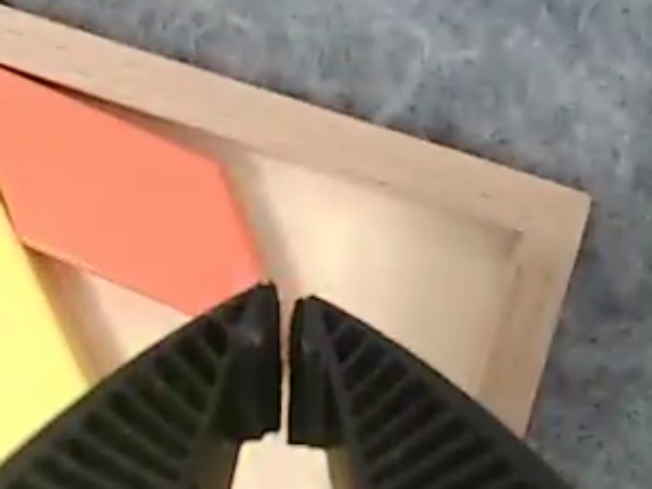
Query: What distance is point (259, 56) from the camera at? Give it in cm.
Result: 17.3 cm
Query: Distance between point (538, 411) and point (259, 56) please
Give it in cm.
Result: 8.1 cm
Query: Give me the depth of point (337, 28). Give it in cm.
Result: 17.3 cm
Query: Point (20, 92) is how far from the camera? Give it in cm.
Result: 16.1 cm
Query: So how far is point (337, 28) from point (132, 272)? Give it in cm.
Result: 5.7 cm
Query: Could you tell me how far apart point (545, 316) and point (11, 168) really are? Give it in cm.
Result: 9.3 cm
